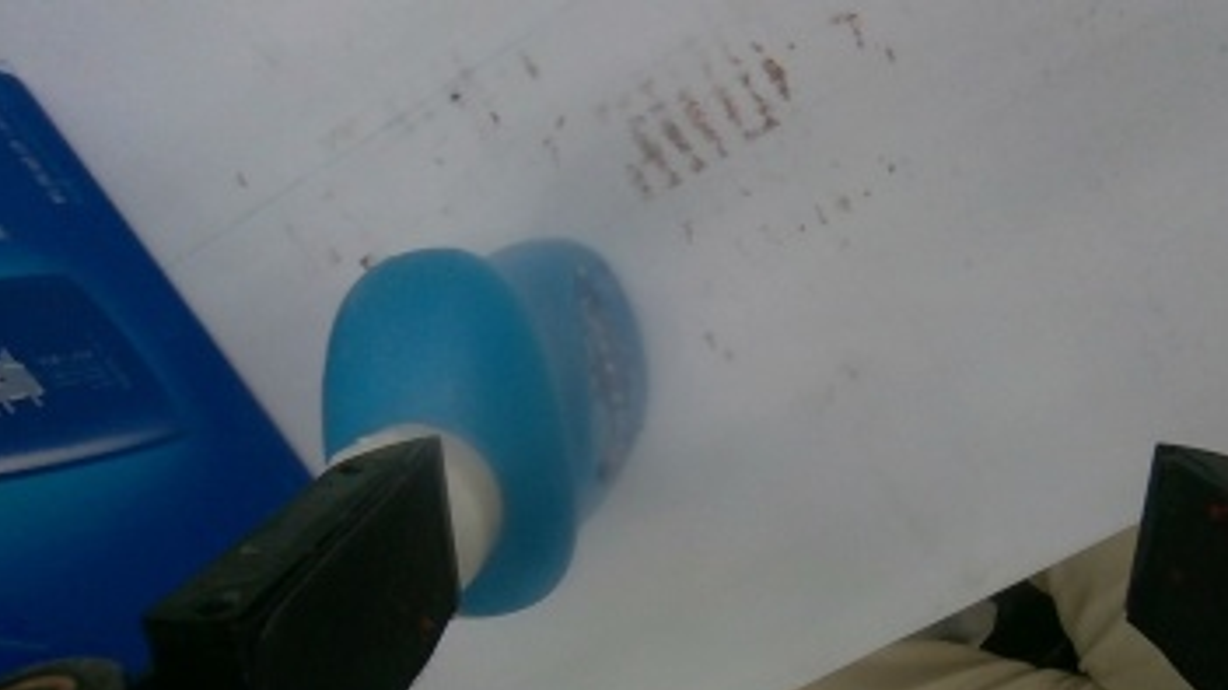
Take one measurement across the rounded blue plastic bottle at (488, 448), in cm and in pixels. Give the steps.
Physical span: about 7.7 cm
Edges: (475, 257), (499, 610)
Span in pixels = sqrt((499 - 475)^2 + (610 - 257)^2) = 354 px
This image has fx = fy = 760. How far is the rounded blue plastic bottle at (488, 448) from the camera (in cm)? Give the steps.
Depth = focal length * physical span / span in pixels = 760 * 7.7 / 354 = 16.5 cm
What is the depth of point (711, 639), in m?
0.347
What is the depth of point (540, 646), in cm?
34.8
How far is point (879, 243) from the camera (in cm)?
30.7
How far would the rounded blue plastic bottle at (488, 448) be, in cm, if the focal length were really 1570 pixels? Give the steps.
Depth = focal length * physical span / span in pixels = 1570 * 7.7 / 354 = 34.1 cm
